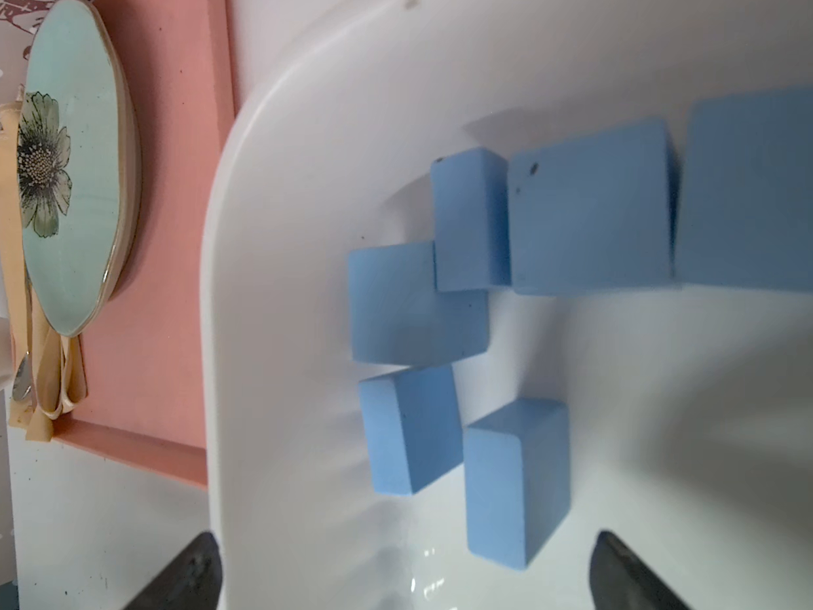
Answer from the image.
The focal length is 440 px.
Input: Sighting down the gripper, is the white tray at (804, 459) within 50 mm of that line?
[1] Yes [2] No
Output: 2
Input: In the wrist cam, what up/down offset separates the end effector's pointing axis from the light blue block at (809, 164)?
[1] 75 mm up [2] 75 mm down
Output: 1
Input: Is the pink tray at (136, 420) within a radius of 400 mm around the gripper fingertips?
[1] Yes [2] No
Output: 1
